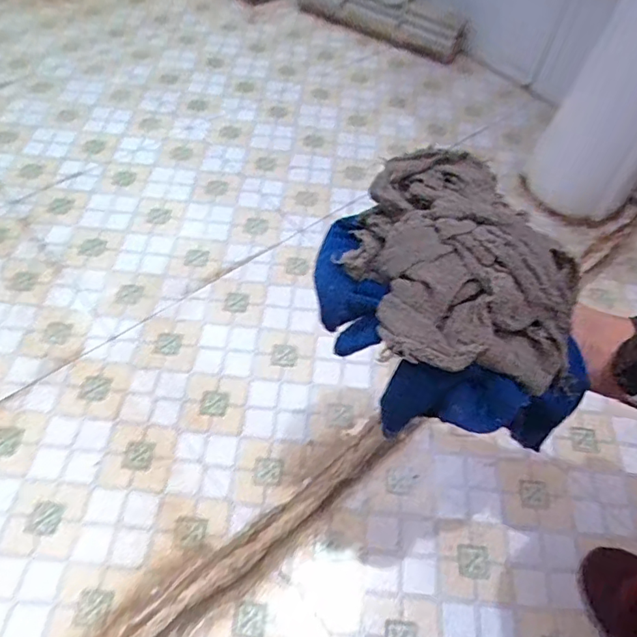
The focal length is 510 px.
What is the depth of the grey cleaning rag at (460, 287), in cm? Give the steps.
Opposite edges: (455, 150), (455, 372)
Physical size ≈ 13.1 cm
Apparent size = 372 - 150 = 222 px
Depth = focal length * physical size / apparent size = 510 * 13.1 / 222 = 30.1 cm
